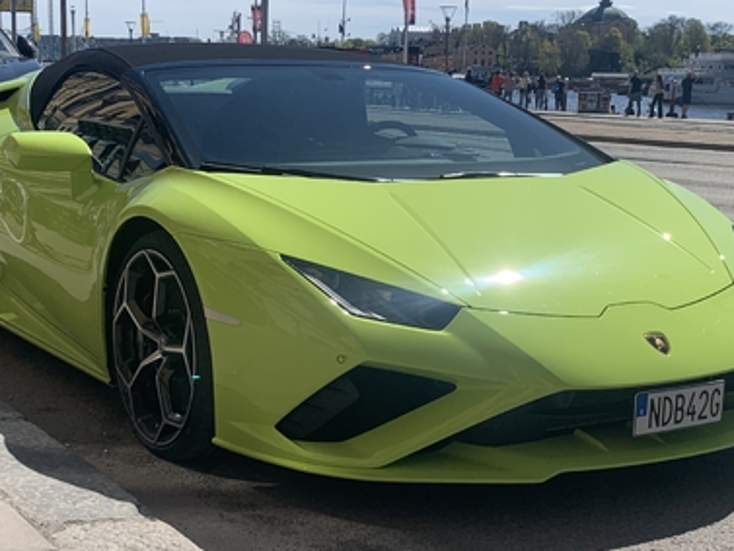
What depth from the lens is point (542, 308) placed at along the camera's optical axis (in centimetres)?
374

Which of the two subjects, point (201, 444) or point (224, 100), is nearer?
point (201, 444)

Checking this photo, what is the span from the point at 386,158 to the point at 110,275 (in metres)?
1.02

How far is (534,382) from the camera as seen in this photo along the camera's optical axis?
3.57 m

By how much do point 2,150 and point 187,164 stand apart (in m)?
1.28

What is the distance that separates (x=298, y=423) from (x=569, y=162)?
1748 mm

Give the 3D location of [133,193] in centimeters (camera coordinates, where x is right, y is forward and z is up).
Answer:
(-76, 447, 27)

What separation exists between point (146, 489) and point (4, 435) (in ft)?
1.97

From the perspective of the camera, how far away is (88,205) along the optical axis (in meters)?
4.72

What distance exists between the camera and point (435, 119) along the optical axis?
5.24 m

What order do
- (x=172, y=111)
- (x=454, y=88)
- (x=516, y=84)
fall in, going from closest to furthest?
1. (x=172, y=111)
2. (x=454, y=88)
3. (x=516, y=84)

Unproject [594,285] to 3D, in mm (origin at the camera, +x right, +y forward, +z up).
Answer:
(644, 3907, -28)

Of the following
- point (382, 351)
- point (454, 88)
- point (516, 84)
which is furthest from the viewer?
point (516, 84)

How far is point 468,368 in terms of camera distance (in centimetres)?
357

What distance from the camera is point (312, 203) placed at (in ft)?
13.4

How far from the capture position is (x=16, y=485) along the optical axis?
12.4 ft

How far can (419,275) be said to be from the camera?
376 centimetres

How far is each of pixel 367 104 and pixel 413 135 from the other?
0.23 m

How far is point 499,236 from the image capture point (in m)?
4.05

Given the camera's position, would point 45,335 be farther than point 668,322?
Yes

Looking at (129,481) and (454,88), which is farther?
(454,88)

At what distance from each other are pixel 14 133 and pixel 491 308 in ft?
7.78

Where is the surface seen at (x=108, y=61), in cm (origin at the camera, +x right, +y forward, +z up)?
(-98, 525, 81)
